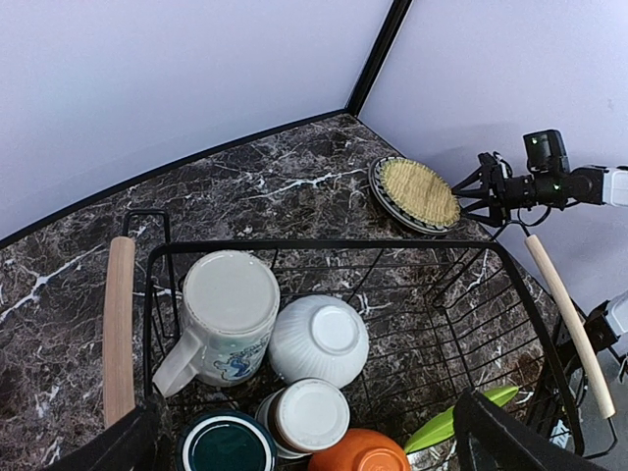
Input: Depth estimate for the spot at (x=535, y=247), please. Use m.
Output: The spot at (x=535, y=247) appears at a camera distance of 0.350 m.
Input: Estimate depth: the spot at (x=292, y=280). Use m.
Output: From the lens, the spot at (x=292, y=280) is about 0.465 m away.
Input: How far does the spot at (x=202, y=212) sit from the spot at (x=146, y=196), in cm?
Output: The distance of the spot at (x=146, y=196) from the spot at (x=202, y=212) is about 9.4 cm.
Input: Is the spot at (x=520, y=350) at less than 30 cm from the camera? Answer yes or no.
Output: No
